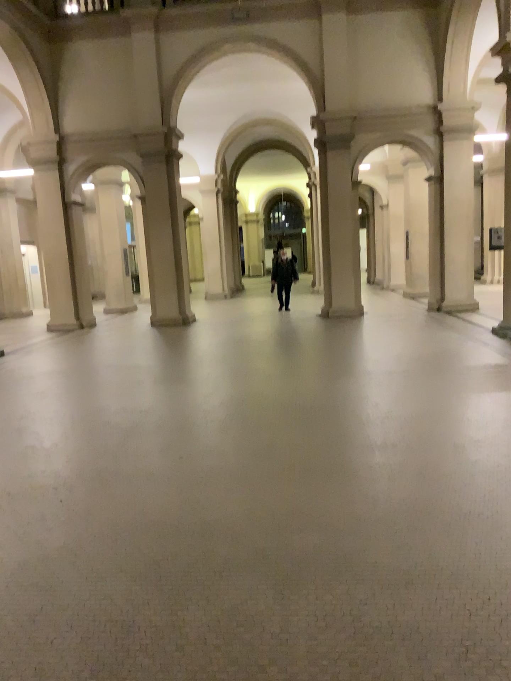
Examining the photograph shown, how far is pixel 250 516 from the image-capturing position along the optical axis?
3482mm

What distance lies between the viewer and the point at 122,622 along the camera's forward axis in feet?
8.30

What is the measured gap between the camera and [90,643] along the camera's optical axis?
7.84 ft

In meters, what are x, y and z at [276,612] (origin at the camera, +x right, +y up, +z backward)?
(0.10, -1.25, -2.55)

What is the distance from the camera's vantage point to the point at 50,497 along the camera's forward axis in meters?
3.94

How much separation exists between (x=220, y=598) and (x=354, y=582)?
647 millimetres

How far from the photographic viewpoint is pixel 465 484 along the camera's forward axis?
3.73 meters

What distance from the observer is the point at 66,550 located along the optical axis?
321 centimetres

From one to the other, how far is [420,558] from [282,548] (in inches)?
28.6

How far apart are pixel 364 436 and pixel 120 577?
2.51 m

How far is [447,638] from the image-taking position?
2312 millimetres

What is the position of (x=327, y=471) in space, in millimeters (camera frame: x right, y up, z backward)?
(533, -1008, -4137)

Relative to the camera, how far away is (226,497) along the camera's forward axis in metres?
3.77

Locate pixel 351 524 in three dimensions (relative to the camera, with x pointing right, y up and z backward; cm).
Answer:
(57, -112, -331)

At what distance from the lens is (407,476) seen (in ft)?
12.9
